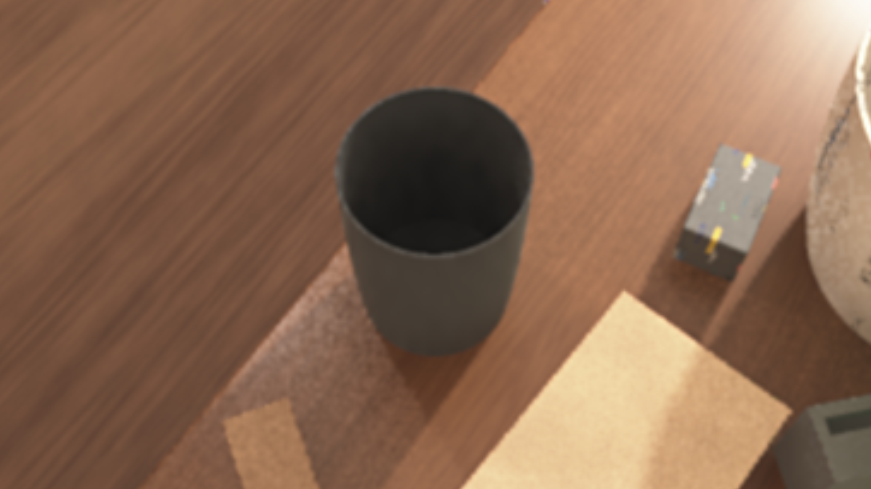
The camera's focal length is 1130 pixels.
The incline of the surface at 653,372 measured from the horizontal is 0 deg.
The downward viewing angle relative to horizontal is 63 deg.
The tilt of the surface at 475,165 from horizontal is 88 deg.
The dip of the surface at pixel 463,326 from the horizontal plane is 87 deg.
